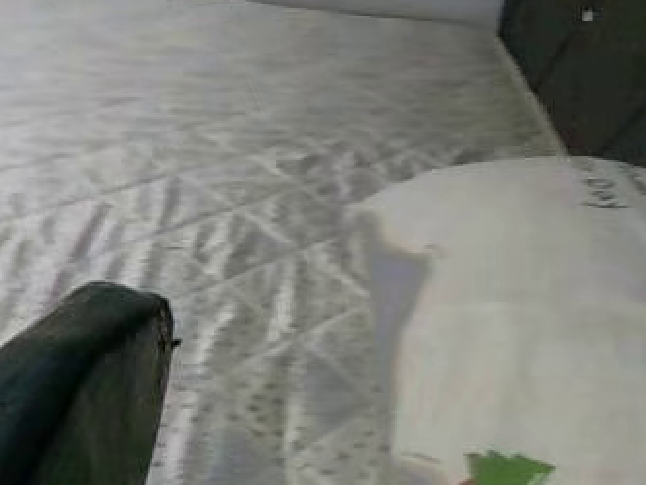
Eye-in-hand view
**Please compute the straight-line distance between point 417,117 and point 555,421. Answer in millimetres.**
Roughly 708 millimetres in a straight line.

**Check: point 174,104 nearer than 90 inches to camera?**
Yes.

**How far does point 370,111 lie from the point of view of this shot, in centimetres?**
About 107.2 centimetres from the camera.

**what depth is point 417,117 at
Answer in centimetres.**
107.6 centimetres or so.

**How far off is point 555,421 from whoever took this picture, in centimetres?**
Roughly 41.9 centimetres from the viewpoint.

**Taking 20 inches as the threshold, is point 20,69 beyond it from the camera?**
Yes.

